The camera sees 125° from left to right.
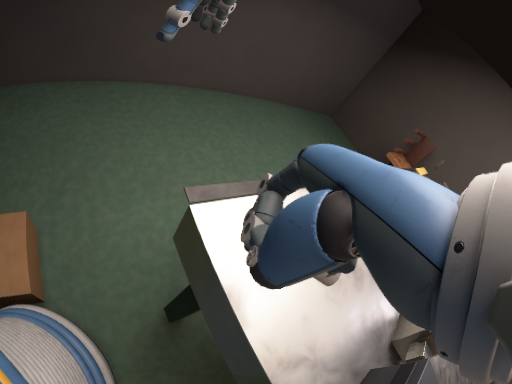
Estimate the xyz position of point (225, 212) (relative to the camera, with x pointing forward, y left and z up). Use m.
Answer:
(0.364, 0.048, -0.032)

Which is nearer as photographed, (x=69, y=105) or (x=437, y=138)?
(x=69, y=105)

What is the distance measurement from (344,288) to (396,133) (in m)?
3.03

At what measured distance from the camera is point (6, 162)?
2.433 ft

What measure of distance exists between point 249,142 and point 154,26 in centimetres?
121.7

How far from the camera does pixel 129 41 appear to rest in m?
1.30

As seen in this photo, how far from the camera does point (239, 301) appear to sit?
0.944 ft

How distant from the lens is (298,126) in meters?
2.58

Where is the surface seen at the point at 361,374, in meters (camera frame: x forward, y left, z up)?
(0.292, -0.184, -0.319)

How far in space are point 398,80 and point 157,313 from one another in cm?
353.3

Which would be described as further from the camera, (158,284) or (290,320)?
(158,284)

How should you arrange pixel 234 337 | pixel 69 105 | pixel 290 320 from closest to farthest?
pixel 234 337
pixel 290 320
pixel 69 105

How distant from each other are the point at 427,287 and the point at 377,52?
11.519 ft

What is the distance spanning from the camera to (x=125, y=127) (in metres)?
1.33

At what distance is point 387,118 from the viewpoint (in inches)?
108.41

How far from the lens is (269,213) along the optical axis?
0.730ft

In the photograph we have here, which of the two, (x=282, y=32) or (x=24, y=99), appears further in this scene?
(x=282, y=32)

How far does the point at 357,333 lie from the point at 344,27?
2.73 meters

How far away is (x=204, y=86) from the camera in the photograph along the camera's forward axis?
2.04 meters

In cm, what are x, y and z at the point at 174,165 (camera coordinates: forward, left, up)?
(136.8, 49.9, 16.2)

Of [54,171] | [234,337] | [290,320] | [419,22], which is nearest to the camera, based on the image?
[234,337]

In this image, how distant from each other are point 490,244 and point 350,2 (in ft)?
8.84

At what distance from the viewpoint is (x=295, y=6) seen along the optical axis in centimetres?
159.9
